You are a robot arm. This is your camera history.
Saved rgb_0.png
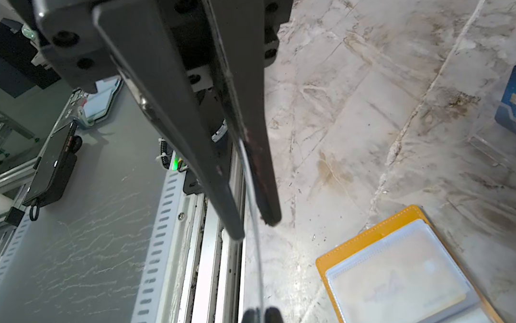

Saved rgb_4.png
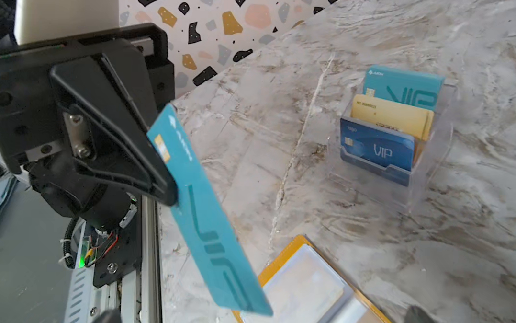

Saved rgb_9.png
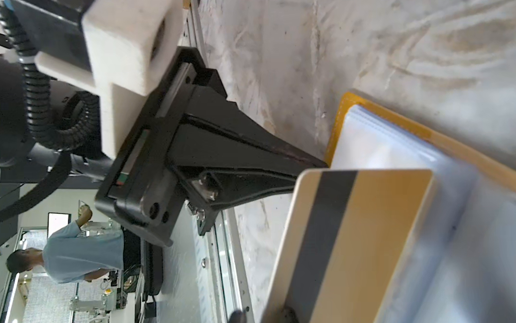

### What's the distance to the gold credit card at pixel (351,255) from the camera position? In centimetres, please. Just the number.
10

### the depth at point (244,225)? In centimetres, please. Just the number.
29

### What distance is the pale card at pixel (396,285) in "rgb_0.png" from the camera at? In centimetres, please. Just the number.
26

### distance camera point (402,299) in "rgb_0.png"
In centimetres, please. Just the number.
25

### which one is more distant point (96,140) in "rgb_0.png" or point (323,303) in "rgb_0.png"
point (96,140) in "rgb_0.png"

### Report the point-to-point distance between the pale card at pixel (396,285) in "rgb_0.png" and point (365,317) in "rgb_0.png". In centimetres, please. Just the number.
3

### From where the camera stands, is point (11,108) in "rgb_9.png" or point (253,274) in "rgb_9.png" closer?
point (11,108) in "rgb_9.png"

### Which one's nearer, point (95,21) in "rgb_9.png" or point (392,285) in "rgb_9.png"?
point (95,21) in "rgb_9.png"

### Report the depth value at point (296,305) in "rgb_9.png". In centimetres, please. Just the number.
10

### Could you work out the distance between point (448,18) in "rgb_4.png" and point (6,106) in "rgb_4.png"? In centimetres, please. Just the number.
56

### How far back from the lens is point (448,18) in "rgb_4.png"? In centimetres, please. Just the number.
48

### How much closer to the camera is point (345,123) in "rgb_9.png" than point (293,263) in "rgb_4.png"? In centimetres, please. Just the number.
19

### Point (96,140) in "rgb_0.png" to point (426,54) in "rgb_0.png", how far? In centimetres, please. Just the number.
61

